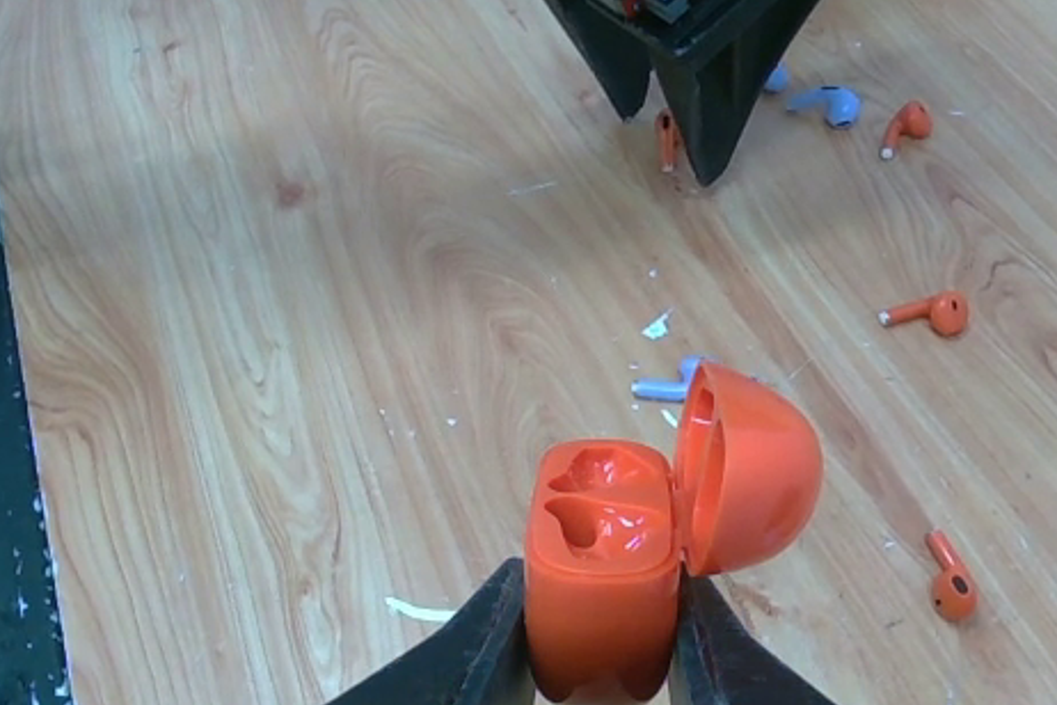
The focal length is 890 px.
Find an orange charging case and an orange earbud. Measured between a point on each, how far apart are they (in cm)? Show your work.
Orange charging case: at (621, 518), depth ≈ 12.0 cm
Orange earbud: at (952, 589), depth ≈ 28.1 cm
Gap across the image ≈ 10.6 cm
Depth gap = 28.1 - 12.0 = 16.1 cm
Distance = √(gap across the image² + depth gap²) = √(10.6² + 16.1²) = 19.3 cm
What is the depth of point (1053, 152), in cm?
39.9
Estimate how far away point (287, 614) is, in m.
0.28
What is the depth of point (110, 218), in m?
0.37
